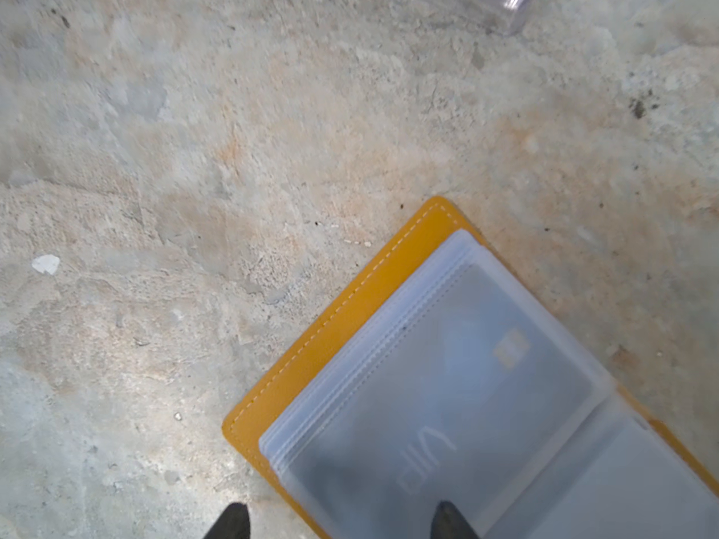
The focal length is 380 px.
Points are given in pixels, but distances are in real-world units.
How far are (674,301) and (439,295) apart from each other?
0.086 meters

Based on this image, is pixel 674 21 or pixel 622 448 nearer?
pixel 622 448

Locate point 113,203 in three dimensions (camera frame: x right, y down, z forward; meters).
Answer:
(-0.088, -0.022, 0.133)

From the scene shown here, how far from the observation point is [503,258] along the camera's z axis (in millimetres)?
141

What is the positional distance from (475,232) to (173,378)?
0.115 m

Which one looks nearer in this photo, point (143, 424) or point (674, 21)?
point (143, 424)

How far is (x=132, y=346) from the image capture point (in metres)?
0.127

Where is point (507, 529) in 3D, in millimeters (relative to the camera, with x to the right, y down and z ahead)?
(47, 78, 120)

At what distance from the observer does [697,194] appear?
0.149 metres

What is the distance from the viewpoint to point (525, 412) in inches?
4.88

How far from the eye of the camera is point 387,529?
11.6 cm

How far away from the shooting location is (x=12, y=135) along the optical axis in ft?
0.440

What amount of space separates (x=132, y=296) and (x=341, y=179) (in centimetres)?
8.3

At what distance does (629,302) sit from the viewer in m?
0.142

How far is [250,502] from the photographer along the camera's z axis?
0.401 feet

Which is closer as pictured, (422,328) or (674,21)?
(422,328)

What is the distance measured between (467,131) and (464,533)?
0.392ft
